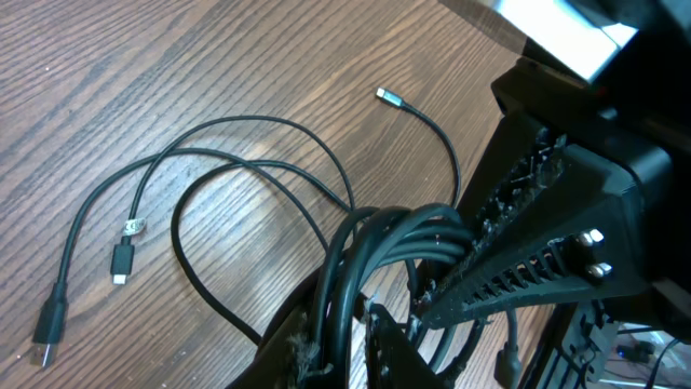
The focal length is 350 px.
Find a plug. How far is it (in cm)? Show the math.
Pixel: (46, 339)
Opposite edges: (38, 365), (64, 283)
Size in pixels = sqrt((64 - 38)**2 + (365 - 283)**2) = 86 px
Actual size ~ 5.2 cm
Depth = focal length * actual size / size in pixels = 350 * 5.2 / 86 = 21.2 cm
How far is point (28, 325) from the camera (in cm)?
22.2
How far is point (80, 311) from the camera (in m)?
0.234
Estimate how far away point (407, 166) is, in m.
0.360
